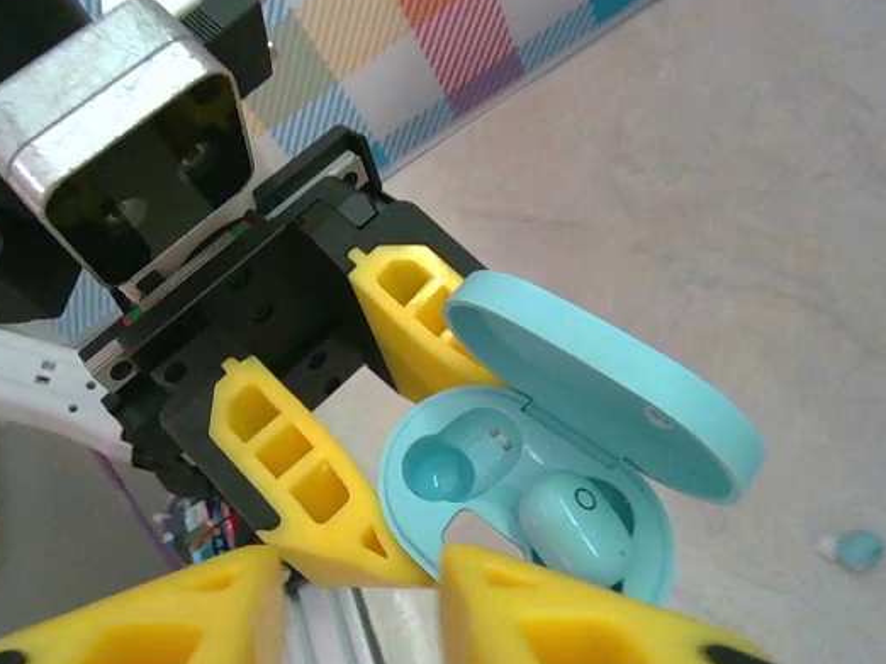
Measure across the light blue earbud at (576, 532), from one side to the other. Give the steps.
Physical span ~ 1.6 cm
Edges: (542, 558), (611, 506)
Span in the image = sqrt((611 - 542)**2 + (558 - 506)**2) = 86 px
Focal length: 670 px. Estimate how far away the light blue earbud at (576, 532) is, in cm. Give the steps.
Distance from the camera = focal length * physical span / span in the image = 670 * 1.6 / 86 = 12.5 cm
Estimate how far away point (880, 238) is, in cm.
41.7
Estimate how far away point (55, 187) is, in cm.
10.4
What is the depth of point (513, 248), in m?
0.553
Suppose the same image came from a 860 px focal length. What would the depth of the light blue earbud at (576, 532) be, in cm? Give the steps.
Distance from the camera = focal length * physical span / span in the image = 860 * 1.6 / 86 = 16.0 cm
